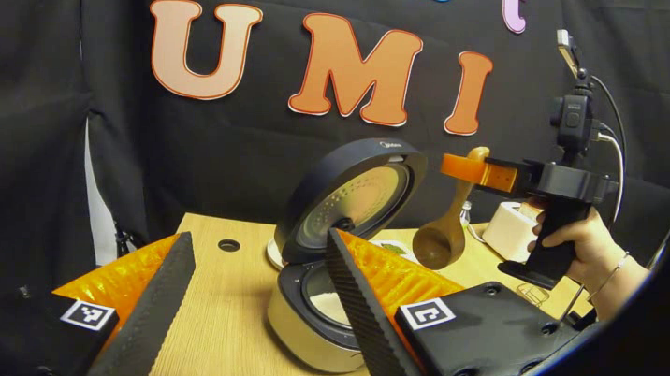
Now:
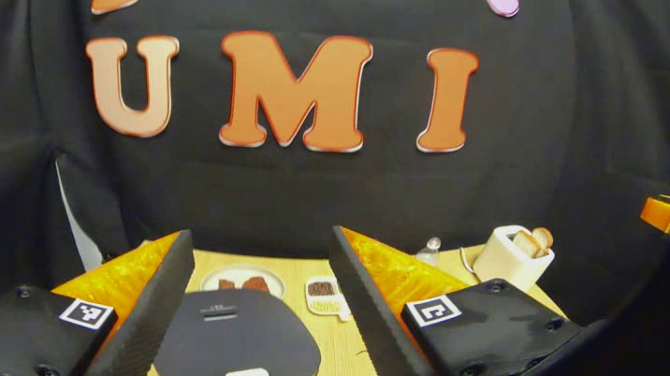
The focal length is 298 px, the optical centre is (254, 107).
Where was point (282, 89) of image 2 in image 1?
[350, 67]
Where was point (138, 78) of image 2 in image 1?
[211, 41]
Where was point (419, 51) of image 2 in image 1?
[453, 51]
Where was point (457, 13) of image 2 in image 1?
[482, 25]
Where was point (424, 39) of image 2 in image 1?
[457, 42]
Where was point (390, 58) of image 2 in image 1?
[432, 53]
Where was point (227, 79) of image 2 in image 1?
[304, 52]
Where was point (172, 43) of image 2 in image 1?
[256, 12]
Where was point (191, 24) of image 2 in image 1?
out of view
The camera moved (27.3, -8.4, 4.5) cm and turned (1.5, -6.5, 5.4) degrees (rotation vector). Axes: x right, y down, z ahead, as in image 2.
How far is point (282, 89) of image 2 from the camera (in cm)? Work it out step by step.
Match in image 1: (350, 67)
Lens distortion: too large to triangulate
Depth by eye ≈ 71.9 cm
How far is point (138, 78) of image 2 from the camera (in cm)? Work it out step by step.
Match in image 1: (211, 41)
Lens distortion: too large to triangulate
Depth by eye ≈ 78.8 cm
